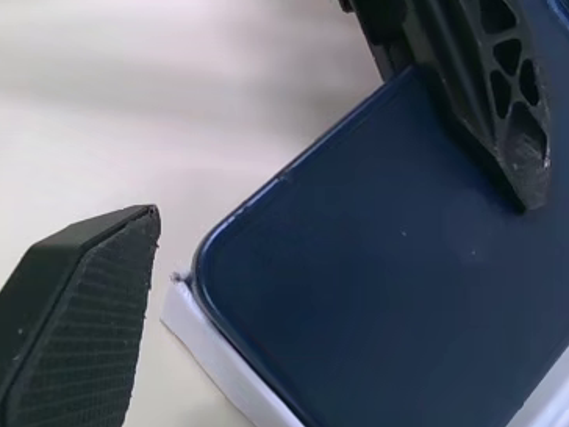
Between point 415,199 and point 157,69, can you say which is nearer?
point 415,199

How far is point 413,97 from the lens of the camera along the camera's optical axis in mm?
134

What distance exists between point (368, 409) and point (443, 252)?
3.5 centimetres

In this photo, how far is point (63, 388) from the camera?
6.9 centimetres

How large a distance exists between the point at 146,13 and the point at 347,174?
97 millimetres

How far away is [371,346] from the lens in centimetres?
12.1

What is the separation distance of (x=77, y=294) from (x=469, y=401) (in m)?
0.09

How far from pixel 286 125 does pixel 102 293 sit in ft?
0.35

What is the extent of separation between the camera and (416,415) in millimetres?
122

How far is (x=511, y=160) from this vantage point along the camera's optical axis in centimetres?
13.2

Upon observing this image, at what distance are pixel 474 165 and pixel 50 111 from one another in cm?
10.6

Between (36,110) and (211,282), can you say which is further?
(36,110)

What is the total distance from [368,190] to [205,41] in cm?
8.7

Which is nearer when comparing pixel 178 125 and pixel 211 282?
pixel 211 282

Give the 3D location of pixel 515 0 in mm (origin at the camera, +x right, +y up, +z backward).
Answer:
(50, 46, -129)

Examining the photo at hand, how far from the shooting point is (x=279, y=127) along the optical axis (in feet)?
0.58

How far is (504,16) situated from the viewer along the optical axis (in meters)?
0.13

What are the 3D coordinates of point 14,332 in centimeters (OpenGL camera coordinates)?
(-2.8, -1.2, -6.5)

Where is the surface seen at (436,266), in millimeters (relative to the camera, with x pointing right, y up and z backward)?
(32, -11, -128)

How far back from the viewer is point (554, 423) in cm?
14.3

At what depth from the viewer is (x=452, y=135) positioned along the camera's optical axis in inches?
5.31
